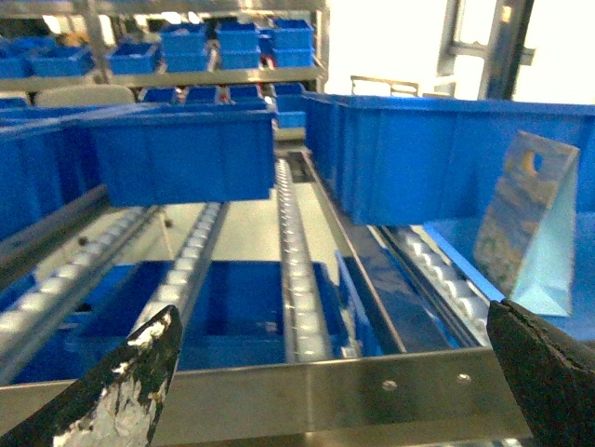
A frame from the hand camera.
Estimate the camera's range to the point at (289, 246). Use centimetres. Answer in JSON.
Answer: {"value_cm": 52.7}
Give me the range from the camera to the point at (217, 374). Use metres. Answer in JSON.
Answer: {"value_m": 0.260}
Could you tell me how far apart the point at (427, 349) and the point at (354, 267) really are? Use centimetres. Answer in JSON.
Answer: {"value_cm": 15.9}
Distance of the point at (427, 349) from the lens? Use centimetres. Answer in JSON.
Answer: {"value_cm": 28.0}
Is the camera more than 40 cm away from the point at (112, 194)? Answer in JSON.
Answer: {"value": true}
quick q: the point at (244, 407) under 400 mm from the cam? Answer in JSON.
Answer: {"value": true}
